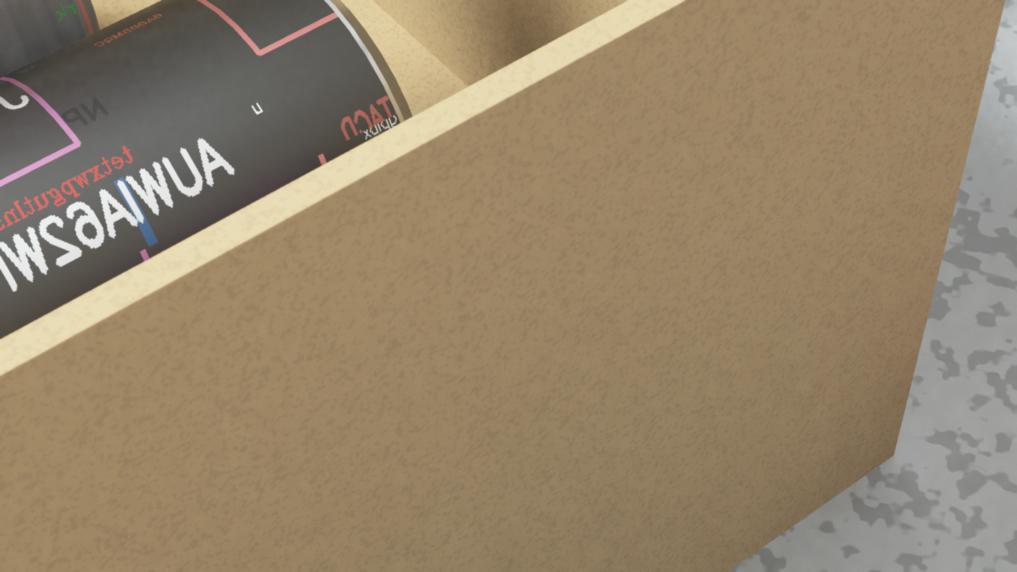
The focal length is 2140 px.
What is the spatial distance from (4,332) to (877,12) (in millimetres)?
171

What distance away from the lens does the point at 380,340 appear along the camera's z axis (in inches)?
11.81

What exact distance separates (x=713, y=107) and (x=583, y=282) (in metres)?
0.033

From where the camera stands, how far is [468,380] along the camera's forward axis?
1.057 ft

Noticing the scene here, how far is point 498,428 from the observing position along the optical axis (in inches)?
13.28

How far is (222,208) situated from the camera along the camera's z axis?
415mm

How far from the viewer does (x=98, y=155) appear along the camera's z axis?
0.408m

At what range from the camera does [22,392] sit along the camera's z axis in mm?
257

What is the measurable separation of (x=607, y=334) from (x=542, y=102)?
6.2 cm

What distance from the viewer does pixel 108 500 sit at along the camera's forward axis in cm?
28.2

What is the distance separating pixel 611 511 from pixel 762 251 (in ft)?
0.189

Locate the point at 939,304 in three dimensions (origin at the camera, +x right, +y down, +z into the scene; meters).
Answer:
(0.097, 0.004, 0.483)

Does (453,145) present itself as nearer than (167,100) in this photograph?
Yes

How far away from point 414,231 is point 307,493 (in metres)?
0.048

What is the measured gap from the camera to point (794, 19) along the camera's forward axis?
318 millimetres

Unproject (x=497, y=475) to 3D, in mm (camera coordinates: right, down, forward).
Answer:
(-2, 31, 347)

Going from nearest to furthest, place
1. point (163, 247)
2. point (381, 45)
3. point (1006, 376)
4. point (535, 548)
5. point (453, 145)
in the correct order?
point (453, 145), point (535, 548), point (163, 247), point (1006, 376), point (381, 45)

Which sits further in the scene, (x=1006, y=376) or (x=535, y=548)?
(x=1006, y=376)

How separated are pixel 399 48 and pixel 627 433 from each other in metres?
0.191

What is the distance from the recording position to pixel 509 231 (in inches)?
11.96

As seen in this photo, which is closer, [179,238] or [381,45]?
[179,238]

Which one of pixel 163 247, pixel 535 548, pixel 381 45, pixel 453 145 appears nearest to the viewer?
pixel 453 145

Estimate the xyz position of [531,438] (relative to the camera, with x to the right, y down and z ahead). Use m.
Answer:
(0.004, 0.025, 0.347)
